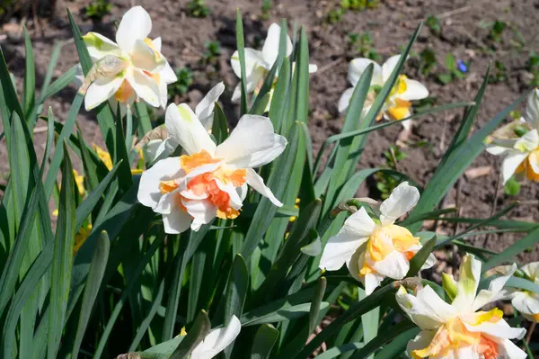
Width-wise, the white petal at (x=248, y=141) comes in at 2.3 centimeters.
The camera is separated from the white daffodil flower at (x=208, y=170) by 54.8 centimeters.
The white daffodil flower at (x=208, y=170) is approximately 8.7 centimeters in width.
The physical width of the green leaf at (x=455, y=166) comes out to 1.7 centimeters.
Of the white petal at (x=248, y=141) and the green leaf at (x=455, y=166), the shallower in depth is the white petal.
